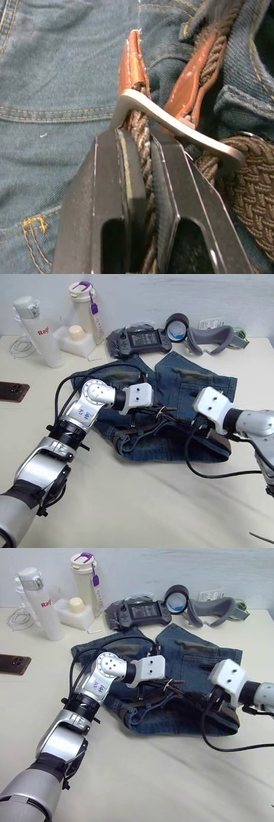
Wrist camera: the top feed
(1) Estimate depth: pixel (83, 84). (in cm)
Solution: Roughly 19.0 centimetres.
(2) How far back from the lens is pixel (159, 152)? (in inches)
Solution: Roughly 2.8 inches.
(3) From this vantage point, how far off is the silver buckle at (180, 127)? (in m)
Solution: Roughly 0.084 metres.
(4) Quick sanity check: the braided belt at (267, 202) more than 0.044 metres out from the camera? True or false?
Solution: True.
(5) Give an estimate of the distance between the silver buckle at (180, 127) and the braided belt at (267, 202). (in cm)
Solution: Roughly 3.8 centimetres.
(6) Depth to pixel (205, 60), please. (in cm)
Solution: Roughly 10.2 centimetres.
